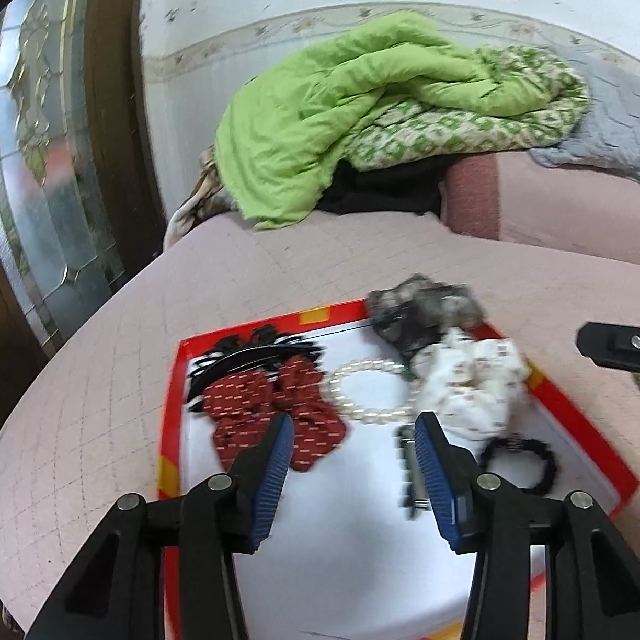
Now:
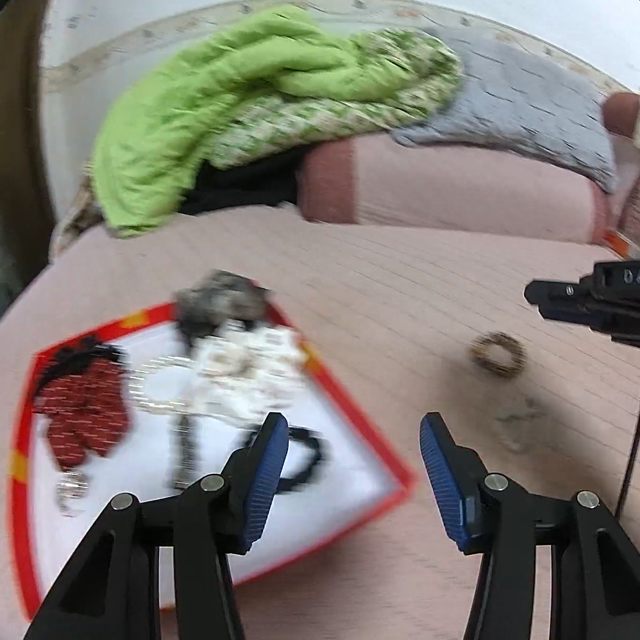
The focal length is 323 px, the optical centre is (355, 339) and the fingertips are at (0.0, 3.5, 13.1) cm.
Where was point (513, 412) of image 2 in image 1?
out of view
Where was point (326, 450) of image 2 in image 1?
[559, 462]
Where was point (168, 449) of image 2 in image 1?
[399, 463]
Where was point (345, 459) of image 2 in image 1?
[575, 472]
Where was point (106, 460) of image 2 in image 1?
[308, 476]
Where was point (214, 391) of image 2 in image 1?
[456, 402]
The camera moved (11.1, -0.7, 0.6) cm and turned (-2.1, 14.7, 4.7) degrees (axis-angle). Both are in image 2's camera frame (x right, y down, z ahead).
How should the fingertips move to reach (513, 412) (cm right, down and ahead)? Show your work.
In image 1: out of view, so can't triangulate
Estimated depth ≈ 25.1 cm
Right of the camera ≈ 13.8 cm
Down from the camera ≈ 6.3 cm
From the fingertips = (right, down, depth) − fingertips = (13.8, 6.3, 25.1) − (0.0, 3.5, 13.1) = (13.8, 2.8, 12.0) cm
Would the fingertips close on that exact spot? no
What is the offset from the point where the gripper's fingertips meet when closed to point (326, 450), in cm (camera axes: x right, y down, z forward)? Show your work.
In image 1: (559, 462)
Lens distortion: too large to triangulate
Estimated depth ≈ 20.5 cm
Right of the camera ≈ -1.9 cm
Down from the camera ≈ 7.4 cm
From the fingertips = (right, down, depth) − fingertips = (-1.9, 7.4, 20.5) − (0.0, 3.5, 13.1) = (-1.9, 3.9, 7.4) cm
Would the fingertips close on that exact spot? no
